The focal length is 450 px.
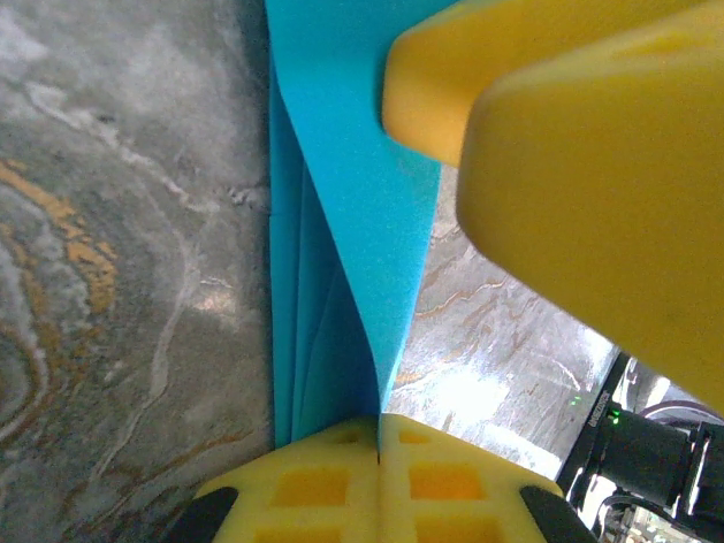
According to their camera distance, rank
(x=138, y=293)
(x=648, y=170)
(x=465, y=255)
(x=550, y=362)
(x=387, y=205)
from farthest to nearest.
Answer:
(x=550, y=362) > (x=465, y=255) > (x=387, y=205) > (x=138, y=293) > (x=648, y=170)

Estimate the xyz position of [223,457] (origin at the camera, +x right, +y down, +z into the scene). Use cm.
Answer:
(-2.1, 2.9, 7.0)

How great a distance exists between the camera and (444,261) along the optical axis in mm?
110

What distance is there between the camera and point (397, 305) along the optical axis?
0.086 meters

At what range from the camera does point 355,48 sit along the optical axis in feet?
0.217

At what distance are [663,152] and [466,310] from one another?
9.9 centimetres

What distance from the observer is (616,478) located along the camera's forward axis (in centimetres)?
36.5

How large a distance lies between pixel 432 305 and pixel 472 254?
21 mm

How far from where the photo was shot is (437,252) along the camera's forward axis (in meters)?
0.106

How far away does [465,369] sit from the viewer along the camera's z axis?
0.450 feet

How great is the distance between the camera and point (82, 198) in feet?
0.153

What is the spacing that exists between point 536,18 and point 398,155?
0.030 meters

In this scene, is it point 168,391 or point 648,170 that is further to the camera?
point 168,391

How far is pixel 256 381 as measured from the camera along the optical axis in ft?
0.234

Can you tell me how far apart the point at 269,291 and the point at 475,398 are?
0.104m

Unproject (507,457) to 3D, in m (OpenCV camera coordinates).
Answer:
(0.065, 0.083, 0.200)

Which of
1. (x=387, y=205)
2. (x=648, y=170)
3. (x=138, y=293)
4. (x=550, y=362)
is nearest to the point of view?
(x=648, y=170)

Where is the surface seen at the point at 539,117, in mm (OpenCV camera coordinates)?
(13, -12, 34)

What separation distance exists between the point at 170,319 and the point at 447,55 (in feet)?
0.168

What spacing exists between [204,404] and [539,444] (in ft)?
0.755

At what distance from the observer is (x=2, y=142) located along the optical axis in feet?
0.133

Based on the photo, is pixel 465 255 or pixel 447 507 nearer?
pixel 447 507

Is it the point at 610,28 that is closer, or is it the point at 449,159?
the point at 610,28
